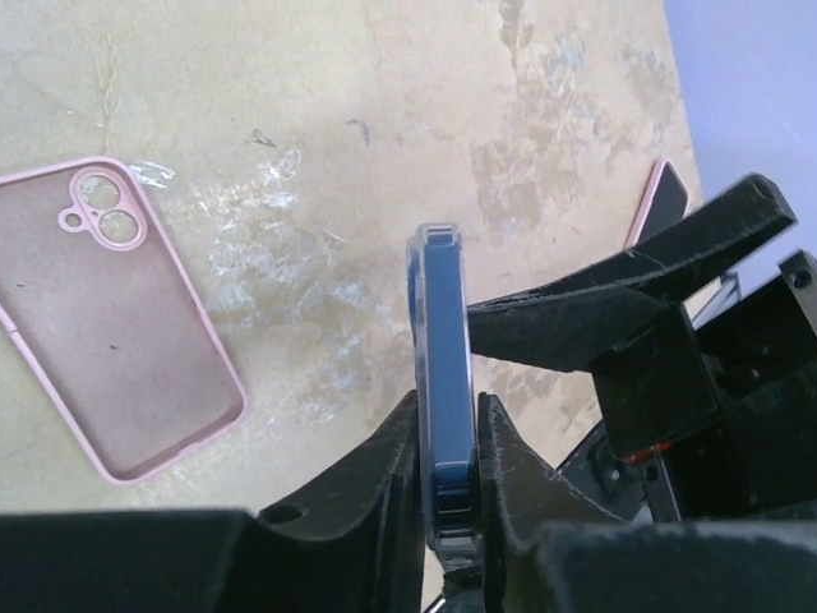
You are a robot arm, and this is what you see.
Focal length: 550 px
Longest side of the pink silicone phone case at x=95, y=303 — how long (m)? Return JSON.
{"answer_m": 0.153}
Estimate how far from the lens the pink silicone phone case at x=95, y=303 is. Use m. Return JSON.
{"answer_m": 0.262}
